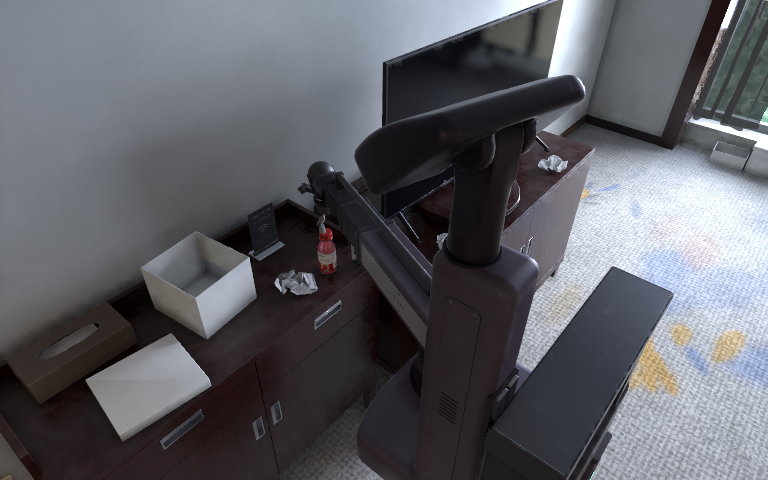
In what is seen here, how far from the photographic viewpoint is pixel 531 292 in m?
0.610

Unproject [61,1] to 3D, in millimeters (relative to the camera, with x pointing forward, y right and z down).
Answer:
(1154, -699, -517)

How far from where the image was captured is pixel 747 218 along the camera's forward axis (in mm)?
3370

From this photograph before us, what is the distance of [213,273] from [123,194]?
366mm

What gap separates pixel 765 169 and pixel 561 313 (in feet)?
7.264

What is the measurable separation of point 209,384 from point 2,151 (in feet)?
2.344

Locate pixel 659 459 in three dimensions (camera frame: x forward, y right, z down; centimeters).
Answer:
(209.3, 108.3, 86.3)

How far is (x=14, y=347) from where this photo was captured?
1.394 m

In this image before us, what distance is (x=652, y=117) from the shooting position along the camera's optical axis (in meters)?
4.050

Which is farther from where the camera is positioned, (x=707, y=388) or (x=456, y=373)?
(x=707, y=388)

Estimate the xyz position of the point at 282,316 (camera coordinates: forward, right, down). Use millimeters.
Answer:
(1554, -296, 223)

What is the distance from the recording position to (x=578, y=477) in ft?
3.043

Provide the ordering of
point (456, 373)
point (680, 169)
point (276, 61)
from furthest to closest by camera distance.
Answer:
point (680, 169), point (276, 61), point (456, 373)

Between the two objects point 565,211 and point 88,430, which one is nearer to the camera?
point 88,430

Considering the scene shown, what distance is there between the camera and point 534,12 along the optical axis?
199.9 cm

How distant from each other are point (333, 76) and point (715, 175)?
3149mm

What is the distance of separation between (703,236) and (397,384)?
114.06 inches

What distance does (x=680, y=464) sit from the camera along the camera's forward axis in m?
2.078

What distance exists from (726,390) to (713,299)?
608mm

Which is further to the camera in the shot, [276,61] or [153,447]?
[276,61]

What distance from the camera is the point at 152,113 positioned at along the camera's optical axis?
1424mm

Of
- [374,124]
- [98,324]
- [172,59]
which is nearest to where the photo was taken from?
[172,59]

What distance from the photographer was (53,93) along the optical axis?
1.217m
